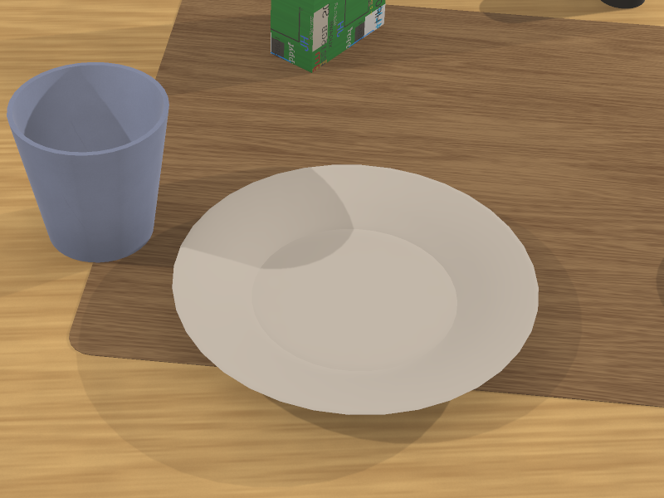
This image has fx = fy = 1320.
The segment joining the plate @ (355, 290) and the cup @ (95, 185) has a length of 6.3in.
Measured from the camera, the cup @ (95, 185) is 28.5in away.
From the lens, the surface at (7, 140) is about 33.9in away.
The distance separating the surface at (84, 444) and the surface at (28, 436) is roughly 1.2in.
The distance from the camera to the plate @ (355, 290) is 29.9in.
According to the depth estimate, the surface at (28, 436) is 26.5in from the camera.
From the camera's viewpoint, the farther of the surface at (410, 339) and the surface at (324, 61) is the surface at (324, 61).
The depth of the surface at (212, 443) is 26.6in.
